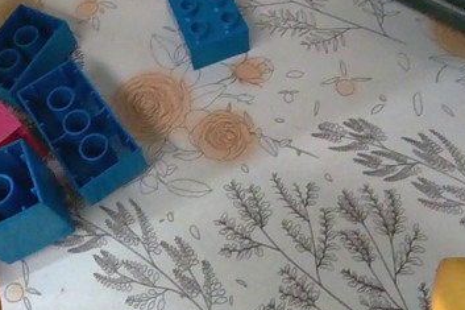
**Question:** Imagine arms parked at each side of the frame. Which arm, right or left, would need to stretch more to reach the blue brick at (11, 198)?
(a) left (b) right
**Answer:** (b) right

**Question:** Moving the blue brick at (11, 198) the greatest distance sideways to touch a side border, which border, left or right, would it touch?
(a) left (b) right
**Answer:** (b) right

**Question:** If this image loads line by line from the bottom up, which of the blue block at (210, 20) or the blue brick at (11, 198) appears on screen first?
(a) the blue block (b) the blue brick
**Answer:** (b) the blue brick

